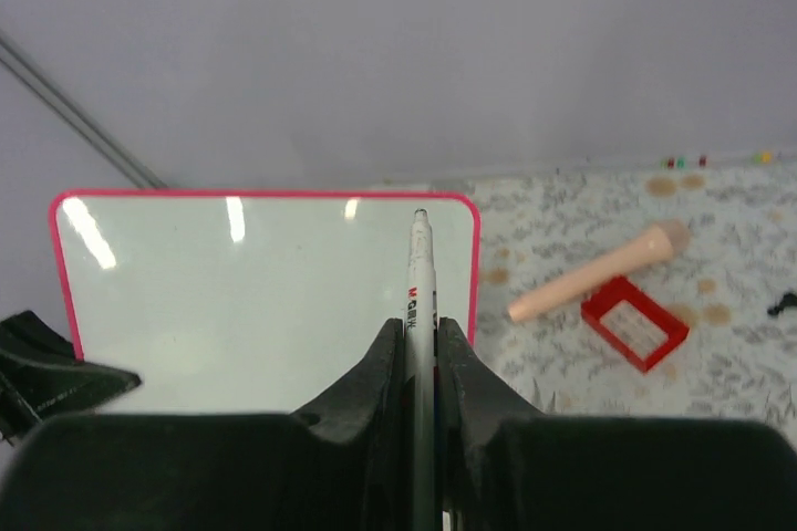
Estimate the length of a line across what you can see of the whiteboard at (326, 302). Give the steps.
Actual size ≈ 35.4 cm
Edges: (65, 301), (473, 303)
Size in pixels = √((473 − 65)² + (303 − 301)²) = 408 px
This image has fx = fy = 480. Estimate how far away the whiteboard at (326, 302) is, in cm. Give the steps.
Depth = focal length × actual size ÷ size in pixels = 480 × 35.4 ÷ 408 = 41.6 cm
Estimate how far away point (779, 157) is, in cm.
63.5
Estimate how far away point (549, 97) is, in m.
0.63
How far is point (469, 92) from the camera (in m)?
0.65
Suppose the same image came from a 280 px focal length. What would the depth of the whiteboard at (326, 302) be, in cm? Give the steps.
Depth = focal length × actual size ÷ size in pixels = 280 × 35.4 ÷ 408 = 24.3 cm
